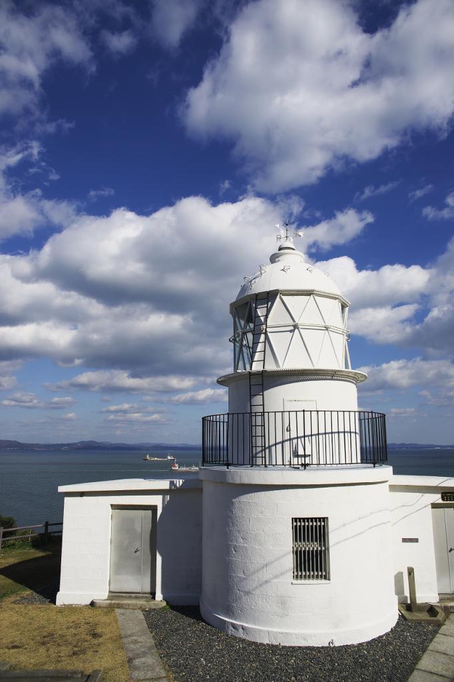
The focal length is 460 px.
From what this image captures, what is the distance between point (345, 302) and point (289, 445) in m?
4.21

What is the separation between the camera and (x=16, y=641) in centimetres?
898

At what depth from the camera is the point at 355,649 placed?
8.60 metres

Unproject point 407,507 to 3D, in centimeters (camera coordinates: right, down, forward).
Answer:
(442, 408, 1134)

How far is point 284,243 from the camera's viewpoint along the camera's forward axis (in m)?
13.0

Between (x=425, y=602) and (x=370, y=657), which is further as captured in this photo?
(x=425, y=602)

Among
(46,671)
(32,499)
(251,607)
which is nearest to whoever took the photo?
(46,671)

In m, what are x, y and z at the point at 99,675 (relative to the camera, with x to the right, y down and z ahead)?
(-2.09, 5.47, 7.57)

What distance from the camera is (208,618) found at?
991cm

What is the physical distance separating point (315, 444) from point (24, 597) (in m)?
8.33

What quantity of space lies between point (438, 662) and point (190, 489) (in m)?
6.09

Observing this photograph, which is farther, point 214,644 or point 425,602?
point 425,602

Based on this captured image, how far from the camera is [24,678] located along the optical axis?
738 centimetres

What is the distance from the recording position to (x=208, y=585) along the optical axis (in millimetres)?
10180

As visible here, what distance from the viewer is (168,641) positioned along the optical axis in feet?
29.4

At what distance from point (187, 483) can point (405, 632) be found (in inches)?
221

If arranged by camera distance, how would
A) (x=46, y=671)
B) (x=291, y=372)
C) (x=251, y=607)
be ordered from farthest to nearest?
1. (x=291, y=372)
2. (x=251, y=607)
3. (x=46, y=671)

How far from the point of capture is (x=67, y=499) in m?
11.7

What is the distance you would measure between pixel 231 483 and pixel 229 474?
0.69 feet

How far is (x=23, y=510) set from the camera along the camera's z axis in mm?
43938

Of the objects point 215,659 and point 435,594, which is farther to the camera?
point 435,594

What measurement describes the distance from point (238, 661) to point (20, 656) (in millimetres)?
3934

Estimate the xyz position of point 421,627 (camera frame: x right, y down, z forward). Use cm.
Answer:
(404, 597, 962)
